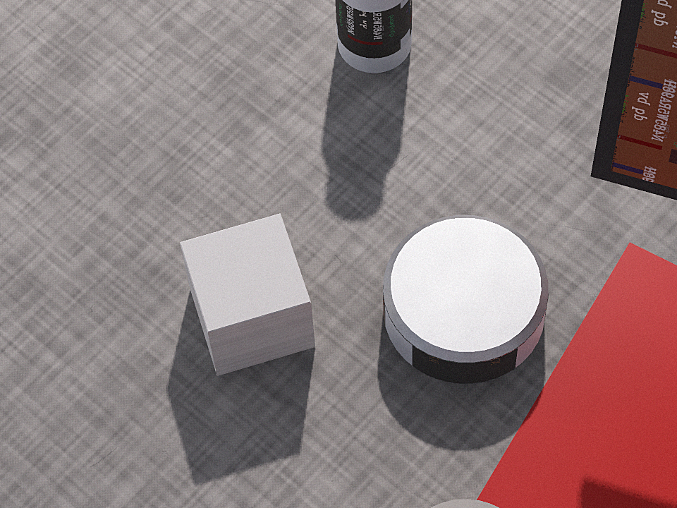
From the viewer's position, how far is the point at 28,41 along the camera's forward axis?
107.7cm

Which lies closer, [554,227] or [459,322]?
[459,322]

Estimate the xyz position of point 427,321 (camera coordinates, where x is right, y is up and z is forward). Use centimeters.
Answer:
(4.5, -3.4, 94.7)

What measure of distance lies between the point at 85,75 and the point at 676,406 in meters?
0.380

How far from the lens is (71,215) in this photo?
3.355 feet

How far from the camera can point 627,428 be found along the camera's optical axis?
95.4 centimetres

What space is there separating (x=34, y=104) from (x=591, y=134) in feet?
1.027

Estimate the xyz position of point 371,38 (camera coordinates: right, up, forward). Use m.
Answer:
(0.018, 0.119, 1.029)

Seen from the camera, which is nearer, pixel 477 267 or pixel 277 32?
pixel 477 267

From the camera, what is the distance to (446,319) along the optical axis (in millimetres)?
947

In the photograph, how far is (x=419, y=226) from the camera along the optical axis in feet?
3.206

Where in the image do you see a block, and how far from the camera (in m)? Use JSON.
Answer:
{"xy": [249, 294], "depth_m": 0.936}

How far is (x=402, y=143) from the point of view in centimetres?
103.7

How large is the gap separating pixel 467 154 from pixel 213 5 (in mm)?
177

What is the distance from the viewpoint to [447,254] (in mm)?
965

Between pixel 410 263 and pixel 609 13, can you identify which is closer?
pixel 410 263

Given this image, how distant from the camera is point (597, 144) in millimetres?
875

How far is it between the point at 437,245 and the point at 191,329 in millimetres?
138
